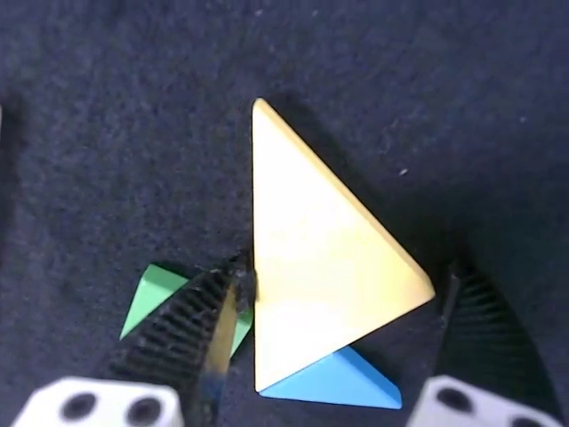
the spot at pixel 276,247 distance from viewpoint: 11.0 cm
the spot at pixel 209,77 distance from viewpoint: 9.1 cm
the spot at pixel 50,20 distance from viewpoint: 8.7 cm
the spot at pixel 44,350 distance from viewpoint: 14.3 cm
the spot at pixel 483,219 distance from viewpoint: 10.7 cm
